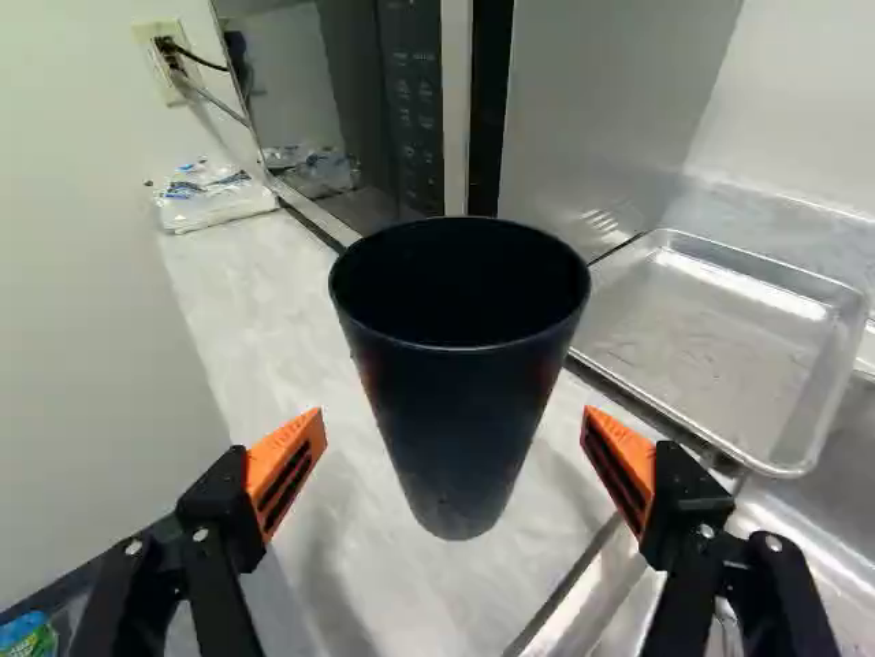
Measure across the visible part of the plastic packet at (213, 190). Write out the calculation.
True span ~ 15.6 cm
Opposite edges: (157, 205), (255, 180)
Span in the image = sqrt((255 - 157)**2 + (205 - 180)**2) = 101 px
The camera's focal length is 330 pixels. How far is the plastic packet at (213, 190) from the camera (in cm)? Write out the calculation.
Depth = focal length * true span / span in the image = 330 * 15.6 / 101 = 51.0 cm
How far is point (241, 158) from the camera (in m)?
0.622
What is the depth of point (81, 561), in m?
0.884
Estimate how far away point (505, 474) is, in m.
0.149
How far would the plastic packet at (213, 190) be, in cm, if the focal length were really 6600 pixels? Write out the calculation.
Depth = focal length * true span / span in the image = 6600 * 15.6 / 101 = 1019.4 cm
